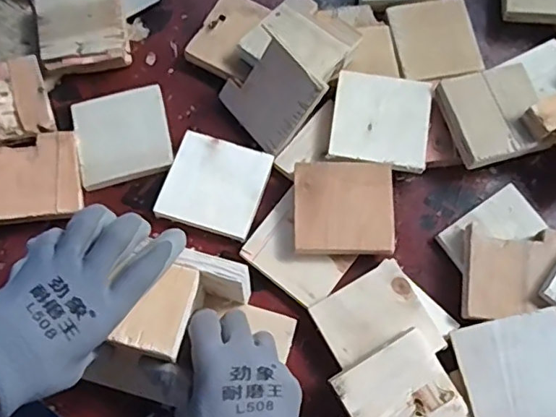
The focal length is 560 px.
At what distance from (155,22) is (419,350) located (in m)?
0.43

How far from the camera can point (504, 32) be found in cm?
62.4

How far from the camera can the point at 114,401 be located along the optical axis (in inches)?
18.61

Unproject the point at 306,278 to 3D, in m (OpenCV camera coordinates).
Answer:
(0.026, 0.065, 0.509)

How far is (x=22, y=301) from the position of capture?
1.210ft

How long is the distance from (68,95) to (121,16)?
0.10 meters

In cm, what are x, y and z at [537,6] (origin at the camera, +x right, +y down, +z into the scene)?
(25.8, -19.8, 59.1)

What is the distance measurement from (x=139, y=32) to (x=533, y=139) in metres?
0.41

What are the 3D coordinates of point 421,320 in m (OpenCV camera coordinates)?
(0.127, 0.100, 0.489)

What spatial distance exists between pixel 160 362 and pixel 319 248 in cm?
17.4

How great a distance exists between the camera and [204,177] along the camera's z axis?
0.54 meters

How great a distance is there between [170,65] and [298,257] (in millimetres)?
251

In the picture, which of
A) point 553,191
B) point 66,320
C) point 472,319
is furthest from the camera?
point 553,191

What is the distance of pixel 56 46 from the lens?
22.66 inches

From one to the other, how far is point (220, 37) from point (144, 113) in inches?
4.41

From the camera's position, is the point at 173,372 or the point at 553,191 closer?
the point at 173,372

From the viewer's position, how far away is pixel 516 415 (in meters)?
0.44

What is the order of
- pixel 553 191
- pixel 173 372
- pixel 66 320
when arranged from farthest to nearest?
pixel 553 191
pixel 173 372
pixel 66 320

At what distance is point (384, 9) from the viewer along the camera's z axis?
61.3cm

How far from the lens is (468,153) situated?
535mm

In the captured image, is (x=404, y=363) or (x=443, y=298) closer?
(x=404, y=363)

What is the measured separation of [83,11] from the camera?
0.59 m
